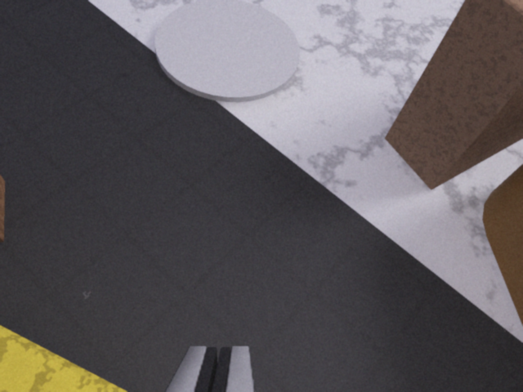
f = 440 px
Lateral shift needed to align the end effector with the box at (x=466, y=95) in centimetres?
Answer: 9.8cm to the right or so.
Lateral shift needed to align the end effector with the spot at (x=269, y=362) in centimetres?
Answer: 1.3cm to the right or so.
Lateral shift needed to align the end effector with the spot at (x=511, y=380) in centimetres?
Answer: 11.5cm to the right or so.
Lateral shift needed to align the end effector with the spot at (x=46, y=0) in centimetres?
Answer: 12.3cm to the left or so.
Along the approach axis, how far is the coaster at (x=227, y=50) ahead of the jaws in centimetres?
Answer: 17.5cm along the approach axis.
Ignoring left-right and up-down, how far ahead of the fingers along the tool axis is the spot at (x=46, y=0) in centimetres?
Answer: 18.7cm more.
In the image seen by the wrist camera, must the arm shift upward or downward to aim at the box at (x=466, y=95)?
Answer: Shift up, then it points at the box at (x=466, y=95).
